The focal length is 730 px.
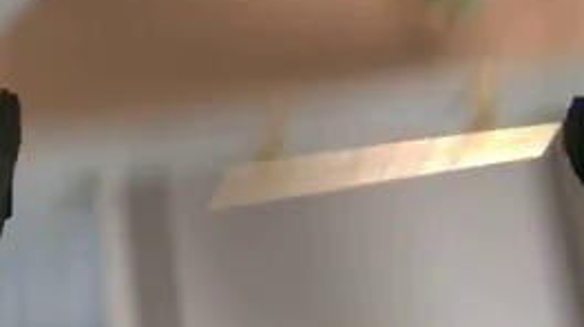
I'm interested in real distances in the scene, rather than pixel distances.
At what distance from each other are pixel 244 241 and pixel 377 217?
0.114 m

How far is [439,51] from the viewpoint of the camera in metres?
0.203

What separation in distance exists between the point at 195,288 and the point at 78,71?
42.6 cm

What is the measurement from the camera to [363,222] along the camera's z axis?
611 millimetres

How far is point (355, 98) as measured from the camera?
0.207 m

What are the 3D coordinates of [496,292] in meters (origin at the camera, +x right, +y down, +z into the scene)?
(0.163, 0.104, 0.596)

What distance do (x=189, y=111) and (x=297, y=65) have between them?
3.4 cm

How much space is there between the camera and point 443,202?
60.3 cm

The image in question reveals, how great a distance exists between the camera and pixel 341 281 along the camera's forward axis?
613 millimetres

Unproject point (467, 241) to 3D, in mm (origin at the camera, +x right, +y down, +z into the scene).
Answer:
(142, 63, 601)

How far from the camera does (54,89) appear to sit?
0.693ft

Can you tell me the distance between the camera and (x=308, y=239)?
2.021 ft

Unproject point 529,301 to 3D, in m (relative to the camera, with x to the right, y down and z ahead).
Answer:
(0.188, 0.110, 0.592)

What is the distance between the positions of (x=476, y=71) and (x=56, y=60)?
0.402 ft

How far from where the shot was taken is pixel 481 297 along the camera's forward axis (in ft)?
1.960

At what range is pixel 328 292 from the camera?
2.013ft
